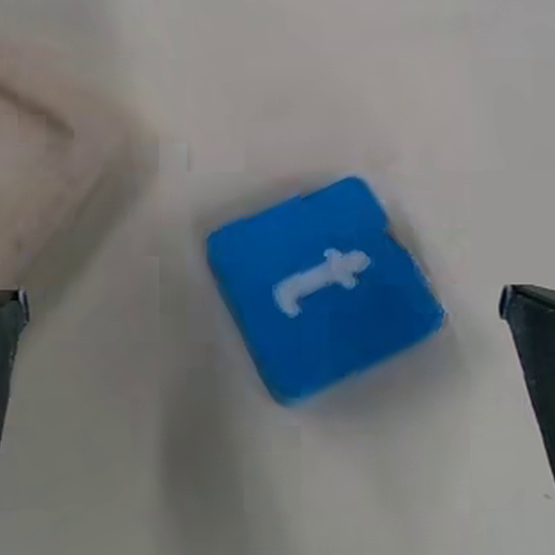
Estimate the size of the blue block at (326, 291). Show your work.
Physical span ~ 3.5 cm
Opposite edges: (283, 201), (364, 368)
Span in the image = sqrt((364 - 283)**2 + (368 - 201)**2) = 186 px
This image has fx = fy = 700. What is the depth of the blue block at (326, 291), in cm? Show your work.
Distance = focal length * physical span / span in the image = 700 * 3.5 / 186 = 13.2 cm
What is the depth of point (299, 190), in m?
0.147
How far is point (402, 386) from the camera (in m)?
0.131
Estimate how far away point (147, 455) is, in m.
0.126
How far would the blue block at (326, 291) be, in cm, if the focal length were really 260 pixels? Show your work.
Distance = focal length * physical span / span in the image = 260 * 3.5 / 186 = 4.9 cm
